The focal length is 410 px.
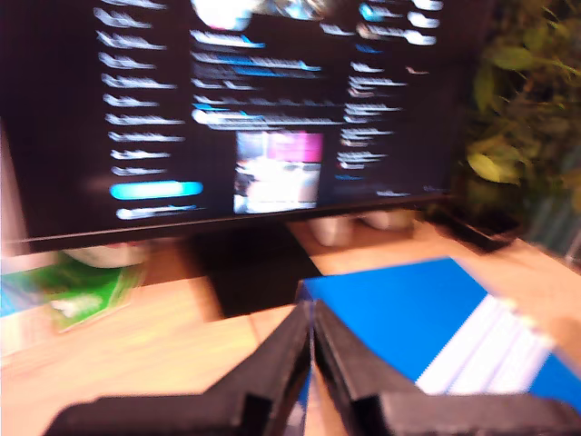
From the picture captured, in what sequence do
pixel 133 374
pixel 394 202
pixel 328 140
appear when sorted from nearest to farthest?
pixel 133 374 → pixel 328 140 → pixel 394 202

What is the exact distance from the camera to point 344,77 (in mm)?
461

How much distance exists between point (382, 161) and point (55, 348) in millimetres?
438

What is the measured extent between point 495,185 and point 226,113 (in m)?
0.494

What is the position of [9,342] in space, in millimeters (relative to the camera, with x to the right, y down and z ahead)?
(-292, 117, 412)

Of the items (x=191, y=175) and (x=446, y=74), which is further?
(x=446, y=74)

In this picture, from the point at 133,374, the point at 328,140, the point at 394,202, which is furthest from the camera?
the point at 394,202

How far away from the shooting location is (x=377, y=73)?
1.570 feet

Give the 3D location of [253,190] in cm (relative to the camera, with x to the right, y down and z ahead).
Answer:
(-5.5, -4.2, 47.2)

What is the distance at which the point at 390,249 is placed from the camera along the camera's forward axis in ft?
2.324

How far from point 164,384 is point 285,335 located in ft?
1.209

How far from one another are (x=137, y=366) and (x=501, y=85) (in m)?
0.624

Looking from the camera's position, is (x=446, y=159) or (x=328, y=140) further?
(x=446, y=159)

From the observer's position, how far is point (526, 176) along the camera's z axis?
2.117 ft

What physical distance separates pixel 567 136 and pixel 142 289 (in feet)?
2.213

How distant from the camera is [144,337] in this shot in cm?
46.6

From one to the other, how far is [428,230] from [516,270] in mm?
162

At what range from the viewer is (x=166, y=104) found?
38.7cm

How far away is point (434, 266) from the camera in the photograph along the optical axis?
1.562 feet

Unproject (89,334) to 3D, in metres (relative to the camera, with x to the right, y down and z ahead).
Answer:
(-0.234, 0.120, 0.457)

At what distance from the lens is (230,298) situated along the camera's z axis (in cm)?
53.4

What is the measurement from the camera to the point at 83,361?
0.428 m

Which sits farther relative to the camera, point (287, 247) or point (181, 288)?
point (287, 247)
